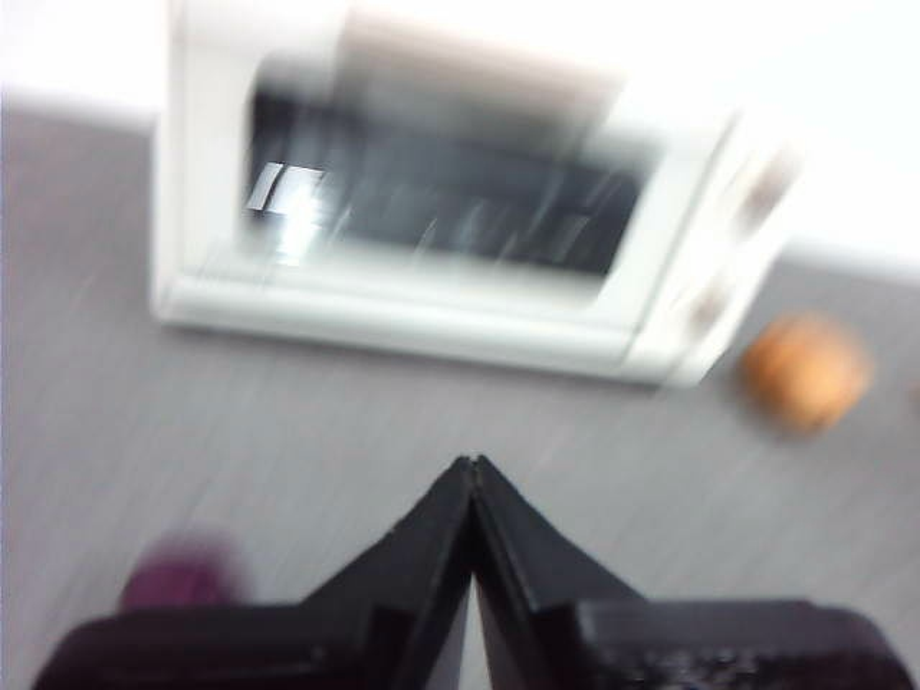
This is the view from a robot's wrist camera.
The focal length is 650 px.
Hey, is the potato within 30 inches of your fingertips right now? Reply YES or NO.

YES

